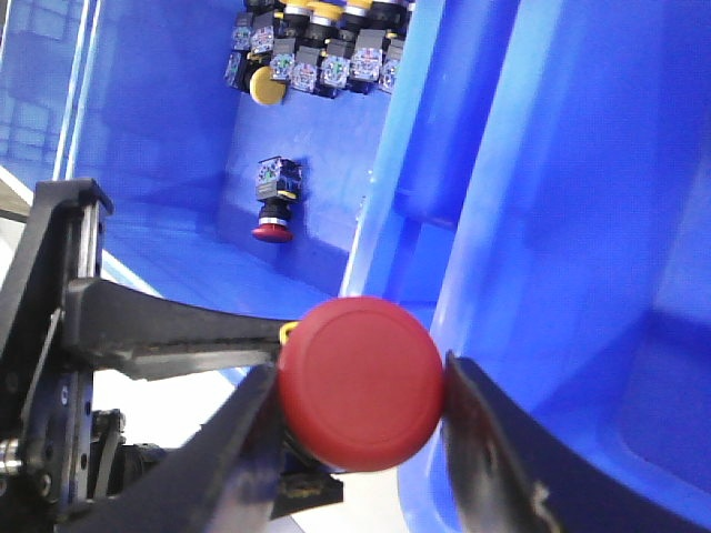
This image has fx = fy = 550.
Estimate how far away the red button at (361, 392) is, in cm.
10.5
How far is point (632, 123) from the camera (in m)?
0.228
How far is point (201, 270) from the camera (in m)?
0.493
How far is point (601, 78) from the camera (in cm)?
20.3
